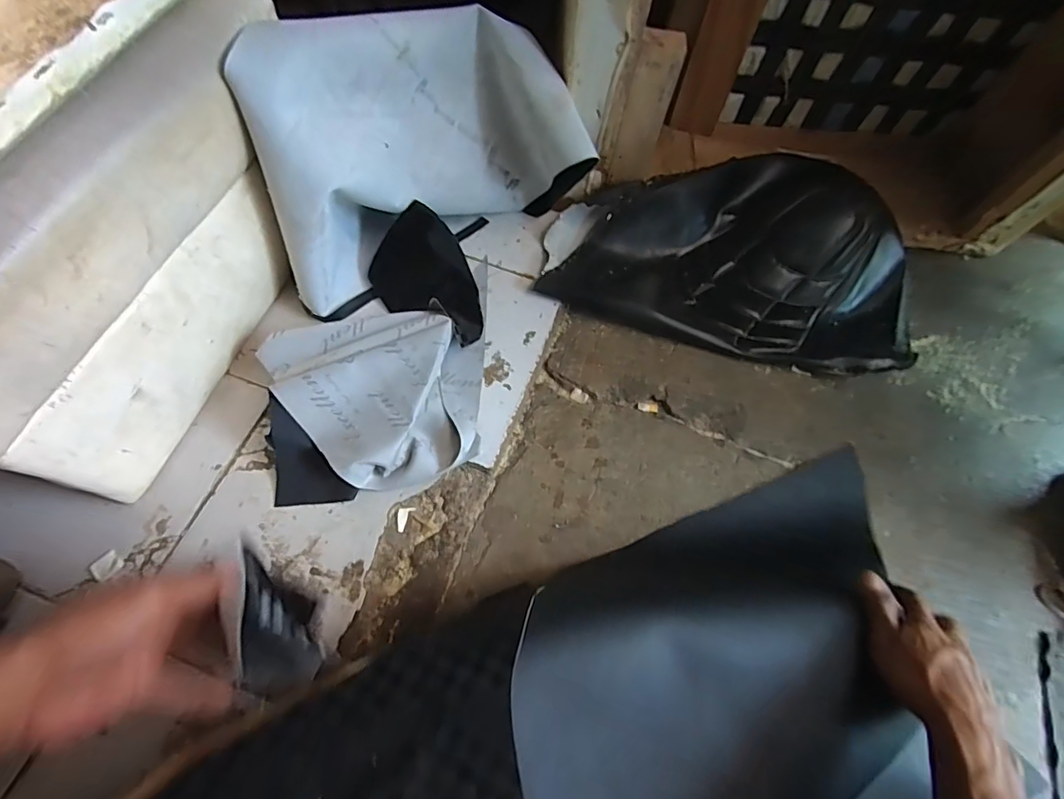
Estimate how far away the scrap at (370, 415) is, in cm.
61.3
